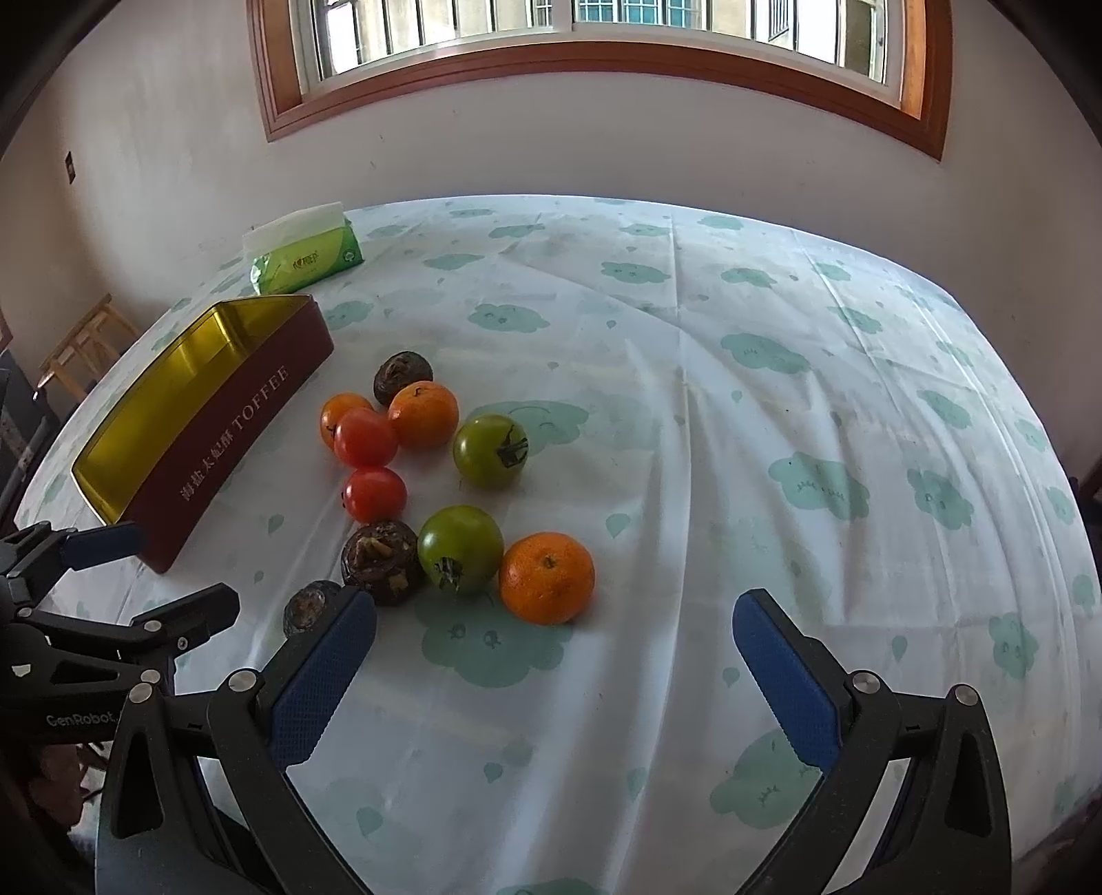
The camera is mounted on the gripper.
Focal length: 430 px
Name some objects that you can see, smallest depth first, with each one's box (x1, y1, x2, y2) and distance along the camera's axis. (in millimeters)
1. dark brown mushroom: [282, 580, 342, 638], 154 mm
2. green tomato: [417, 505, 504, 594], 160 mm
3. dark brown mushroom: [340, 520, 425, 607], 167 mm
4. red tomato: [342, 467, 408, 525], 187 mm
5. red tomato: [333, 408, 398, 468], 194 mm
6. green tomato: [453, 414, 528, 489], 195 mm
7. dark brown mushroom: [373, 351, 433, 408], 246 mm
8. green tissue pack: [242, 203, 363, 295], 373 mm

